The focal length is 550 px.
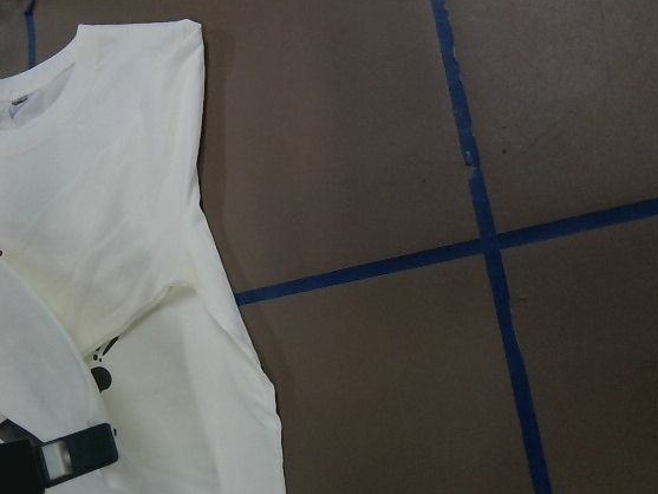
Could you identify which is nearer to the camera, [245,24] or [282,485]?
[282,485]

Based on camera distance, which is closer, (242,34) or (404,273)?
(404,273)

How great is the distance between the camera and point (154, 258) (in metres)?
0.444

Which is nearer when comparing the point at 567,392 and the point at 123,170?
the point at 567,392

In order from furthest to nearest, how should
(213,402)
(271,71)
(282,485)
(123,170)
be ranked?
1. (123,170)
2. (271,71)
3. (213,402)
4. (282,485)

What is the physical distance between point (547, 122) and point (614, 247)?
0.289ft

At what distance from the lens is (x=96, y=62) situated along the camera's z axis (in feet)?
1.673

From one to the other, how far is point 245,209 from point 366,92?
0.127 meters

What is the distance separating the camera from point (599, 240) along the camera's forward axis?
0.325m

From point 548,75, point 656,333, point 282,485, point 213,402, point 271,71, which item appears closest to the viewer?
point 656,333

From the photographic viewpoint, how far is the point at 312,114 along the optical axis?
0.413 meters

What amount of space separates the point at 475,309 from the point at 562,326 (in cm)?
5.1

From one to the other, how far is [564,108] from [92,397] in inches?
16.10

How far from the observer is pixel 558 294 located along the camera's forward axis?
329 millimetres

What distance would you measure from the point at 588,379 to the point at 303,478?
19.4 cm

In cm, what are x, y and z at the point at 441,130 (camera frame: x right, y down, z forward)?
(7.6, -7.9, 37.3)

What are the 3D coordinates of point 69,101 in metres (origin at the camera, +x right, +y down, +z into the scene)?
(-0.247, -0.139, 0.516)

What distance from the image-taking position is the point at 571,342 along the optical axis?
0.322 metres

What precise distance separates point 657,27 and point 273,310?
307 millimetres

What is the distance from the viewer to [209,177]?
1.447 feet

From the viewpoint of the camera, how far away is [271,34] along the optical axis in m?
0.440

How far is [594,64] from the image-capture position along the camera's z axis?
1.122 ft

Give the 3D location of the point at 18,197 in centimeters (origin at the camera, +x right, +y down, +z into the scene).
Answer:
(-29.9, -4.7, 52.1)
